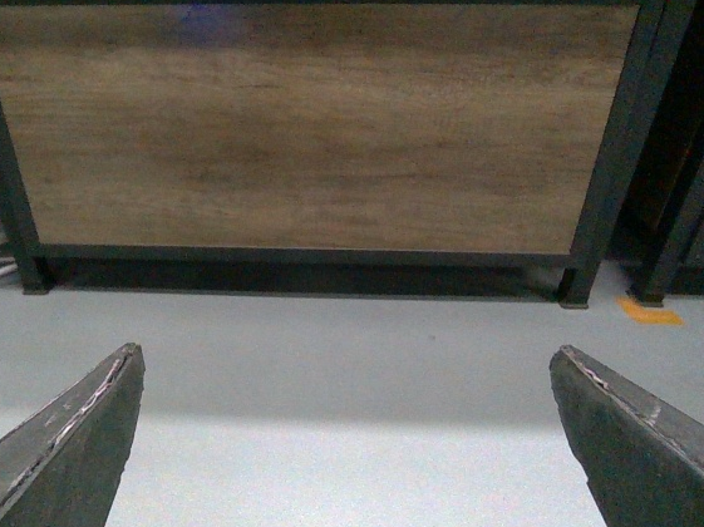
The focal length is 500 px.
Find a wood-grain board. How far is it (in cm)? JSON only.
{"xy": [279, 126], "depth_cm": 79.8}
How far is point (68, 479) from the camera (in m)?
0.07
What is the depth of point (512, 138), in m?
0.79
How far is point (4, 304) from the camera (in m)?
0.97
